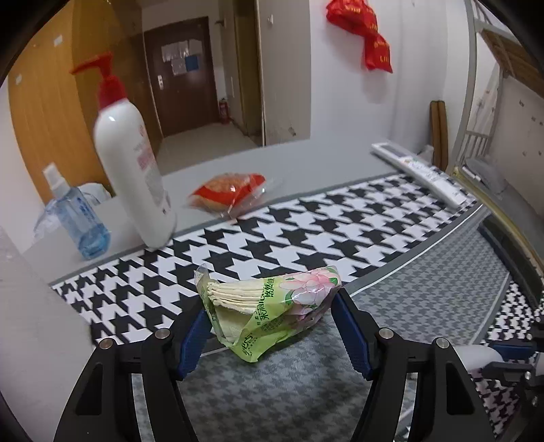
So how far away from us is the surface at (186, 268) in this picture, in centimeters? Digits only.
17.5
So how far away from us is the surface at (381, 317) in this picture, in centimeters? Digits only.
13.3
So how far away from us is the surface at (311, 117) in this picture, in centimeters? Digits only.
106.9
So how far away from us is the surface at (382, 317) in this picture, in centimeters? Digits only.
13.3
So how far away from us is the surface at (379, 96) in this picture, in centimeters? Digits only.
107.0
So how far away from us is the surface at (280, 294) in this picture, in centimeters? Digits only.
9.6
